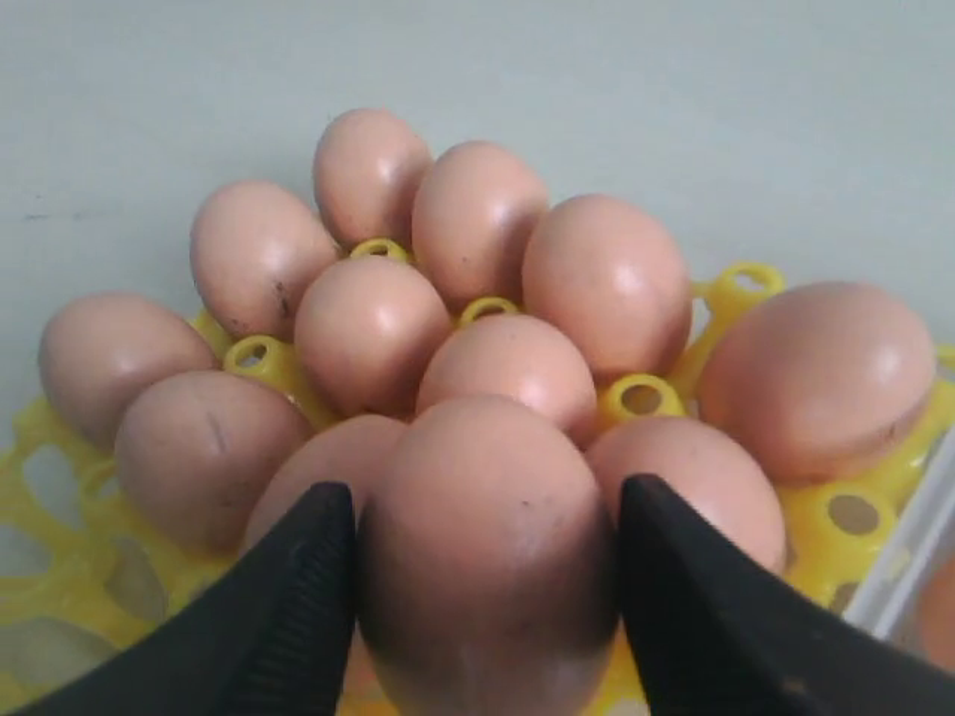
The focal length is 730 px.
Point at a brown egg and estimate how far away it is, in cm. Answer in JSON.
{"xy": [487, 567], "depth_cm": 9.9}
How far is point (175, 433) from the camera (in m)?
0.160
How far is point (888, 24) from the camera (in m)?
0.324
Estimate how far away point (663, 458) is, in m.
0.131
